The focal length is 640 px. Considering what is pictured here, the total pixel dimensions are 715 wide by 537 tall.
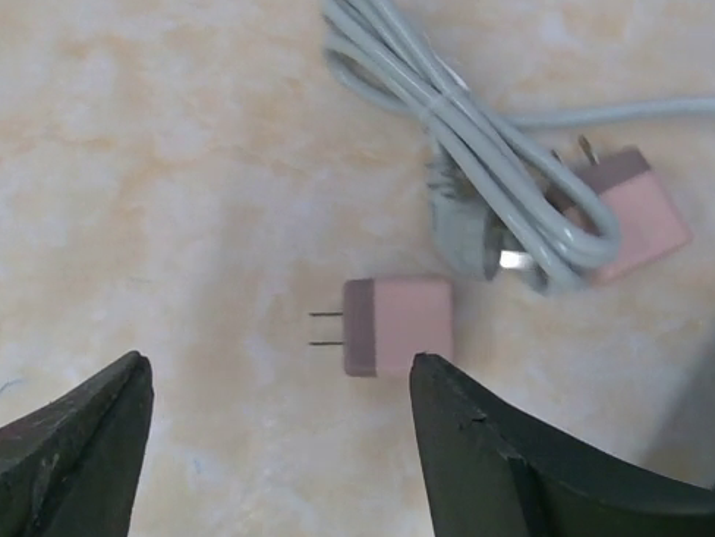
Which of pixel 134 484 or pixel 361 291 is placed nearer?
pixel 134 484

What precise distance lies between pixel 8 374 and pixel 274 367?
140 millimetres

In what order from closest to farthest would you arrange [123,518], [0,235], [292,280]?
1. [123,518]
2. [292,280]
3. [0,235]

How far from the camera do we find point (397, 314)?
0.870 ft

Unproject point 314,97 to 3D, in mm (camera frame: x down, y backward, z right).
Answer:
(-85, -317, -22)

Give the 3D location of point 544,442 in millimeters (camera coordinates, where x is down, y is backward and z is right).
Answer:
(25, -94, 27)

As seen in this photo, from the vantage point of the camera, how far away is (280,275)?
0.989ft

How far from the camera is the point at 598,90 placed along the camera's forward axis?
0.995ft

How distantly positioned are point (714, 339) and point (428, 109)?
0.154 meters

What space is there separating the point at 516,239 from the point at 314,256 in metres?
0.094

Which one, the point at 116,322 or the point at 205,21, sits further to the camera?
the point at 205,21

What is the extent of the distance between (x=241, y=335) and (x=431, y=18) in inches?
7.16

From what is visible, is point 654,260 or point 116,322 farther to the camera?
point 116,322

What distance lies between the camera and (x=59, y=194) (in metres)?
0.322

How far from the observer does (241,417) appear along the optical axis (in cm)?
29.0

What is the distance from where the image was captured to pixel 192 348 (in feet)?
0.981

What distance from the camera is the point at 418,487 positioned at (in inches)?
10.91

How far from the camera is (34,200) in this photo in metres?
0.323

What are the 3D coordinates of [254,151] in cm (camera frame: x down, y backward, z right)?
(-5.8, -31.5, -5.2)

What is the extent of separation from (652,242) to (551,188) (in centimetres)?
4.5

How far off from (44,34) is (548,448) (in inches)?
14.14

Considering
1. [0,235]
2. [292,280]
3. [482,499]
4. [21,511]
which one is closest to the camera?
[21,511]

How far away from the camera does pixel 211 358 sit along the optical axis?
0.297m
